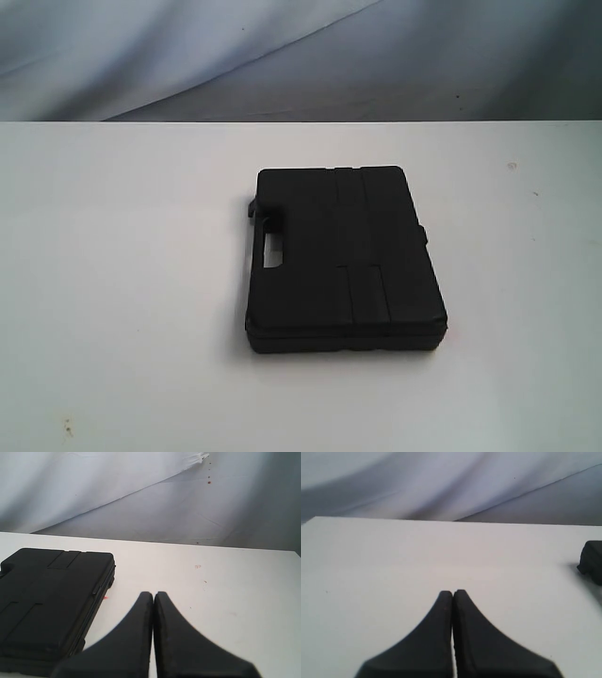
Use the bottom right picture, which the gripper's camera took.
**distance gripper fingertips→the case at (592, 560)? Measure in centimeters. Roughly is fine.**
approx. 41cm

